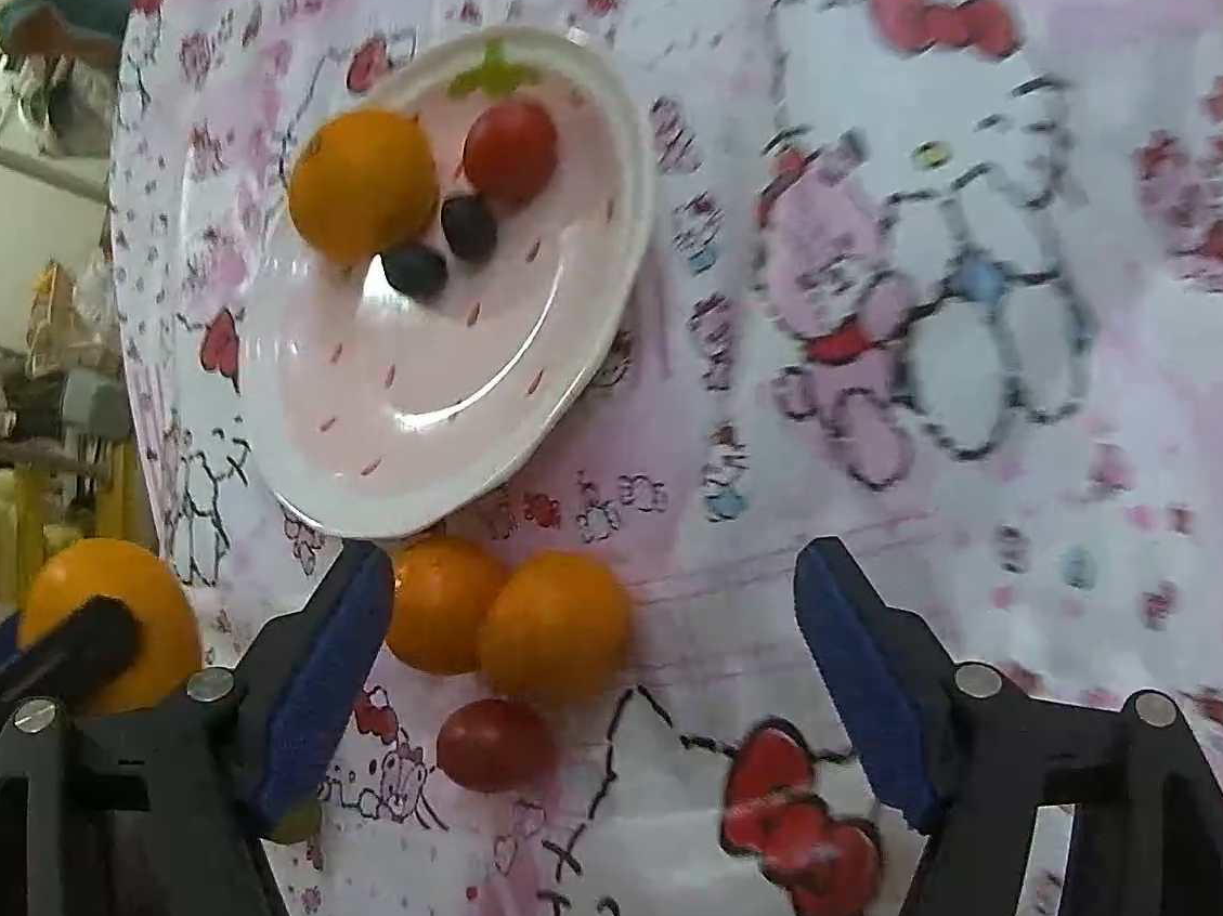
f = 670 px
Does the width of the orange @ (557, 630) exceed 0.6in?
Yes
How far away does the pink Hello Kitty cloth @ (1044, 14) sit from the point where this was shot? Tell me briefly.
Its depth is about 5.2in.
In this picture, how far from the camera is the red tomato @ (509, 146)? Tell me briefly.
Estimated at 8.5in.
